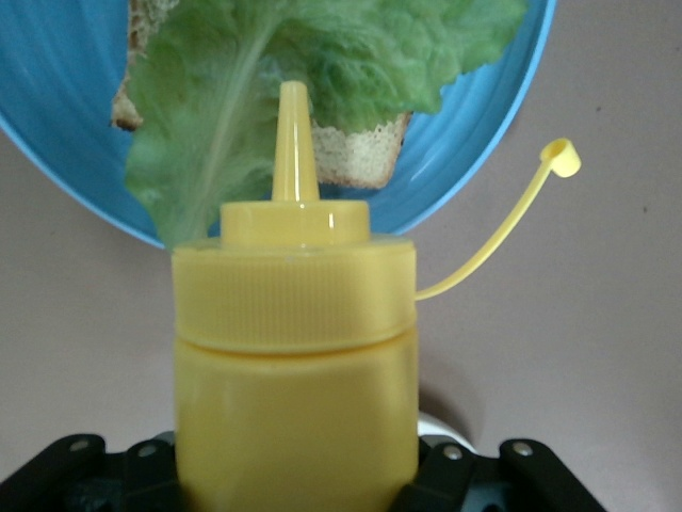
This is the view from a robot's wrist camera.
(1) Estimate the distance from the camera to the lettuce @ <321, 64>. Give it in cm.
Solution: Maybe 14 cm.
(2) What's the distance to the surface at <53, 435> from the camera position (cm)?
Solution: Depth: 27 cm.
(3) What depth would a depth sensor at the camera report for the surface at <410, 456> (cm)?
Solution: 10 cm.
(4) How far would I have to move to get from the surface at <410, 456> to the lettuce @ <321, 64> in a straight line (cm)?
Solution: That's roughly 12 cm.
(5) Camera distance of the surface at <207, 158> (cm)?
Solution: 14 cm.
